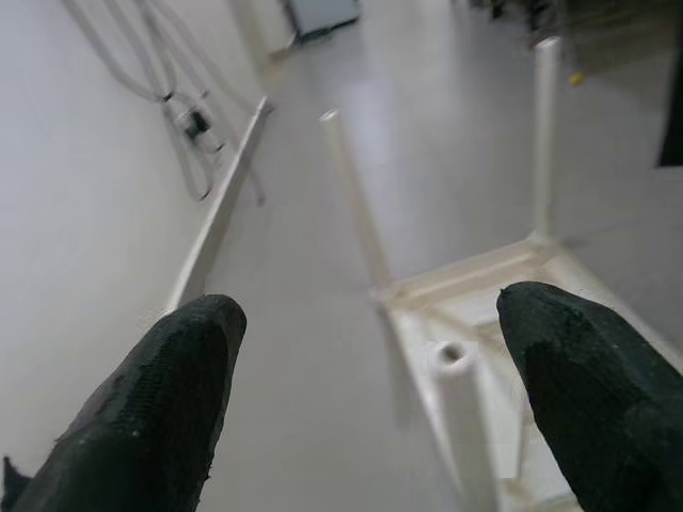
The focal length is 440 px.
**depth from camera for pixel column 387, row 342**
about 83.2 centimeters

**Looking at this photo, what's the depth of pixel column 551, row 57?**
about 67.9 centimeters

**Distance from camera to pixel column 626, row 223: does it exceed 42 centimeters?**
yes

